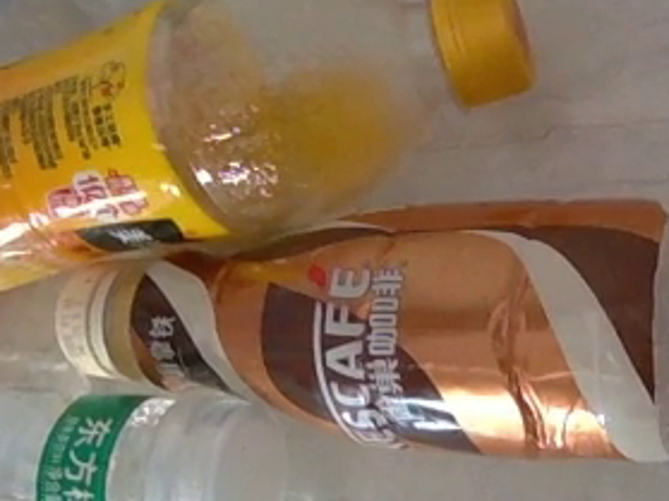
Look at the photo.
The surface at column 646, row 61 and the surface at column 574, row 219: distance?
7.3 cm or so.
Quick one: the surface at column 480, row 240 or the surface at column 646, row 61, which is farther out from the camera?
The surface at column 646, row 61 is farther.
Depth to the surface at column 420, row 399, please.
Looks like 19.7 cm.
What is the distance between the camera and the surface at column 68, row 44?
Somewhere near 24.7 cm.
